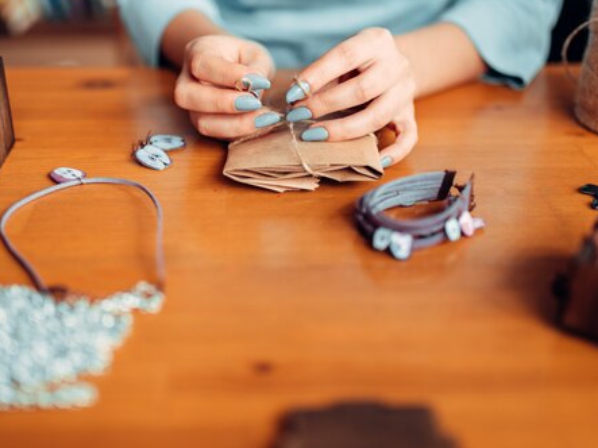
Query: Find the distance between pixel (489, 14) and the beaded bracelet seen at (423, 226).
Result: 30 cm
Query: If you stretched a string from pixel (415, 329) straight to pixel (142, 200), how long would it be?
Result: 20 cm
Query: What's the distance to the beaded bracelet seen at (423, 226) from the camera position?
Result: 61 cm
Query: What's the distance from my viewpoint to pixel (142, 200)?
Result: 68 cm
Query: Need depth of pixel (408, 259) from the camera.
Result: 61 cm
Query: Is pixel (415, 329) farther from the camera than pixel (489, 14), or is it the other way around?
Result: pixel (489, 14)
